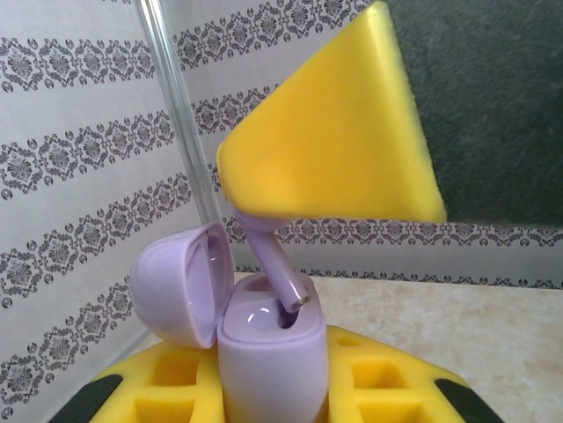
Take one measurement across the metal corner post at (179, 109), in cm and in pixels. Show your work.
Real size ≈ 4.7 cm
Edge pixels: (170, 113), (191, 106)
Apparent size = √((191 − 170)² + (113 − 106)²) = 22 px
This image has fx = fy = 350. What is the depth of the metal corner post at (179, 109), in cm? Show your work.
Depth = focal length × real size ÷ apparent size = 350 × 4.7 ÷ 22 = 74.8 cm
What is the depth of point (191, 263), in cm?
7.5
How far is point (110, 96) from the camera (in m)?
0.614
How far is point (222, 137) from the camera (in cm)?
74.3
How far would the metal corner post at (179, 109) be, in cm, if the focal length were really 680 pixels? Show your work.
Depth = focal length × real size ÷ apparent size = 680 × 4.7 ÷ 22 = 145.3 cm
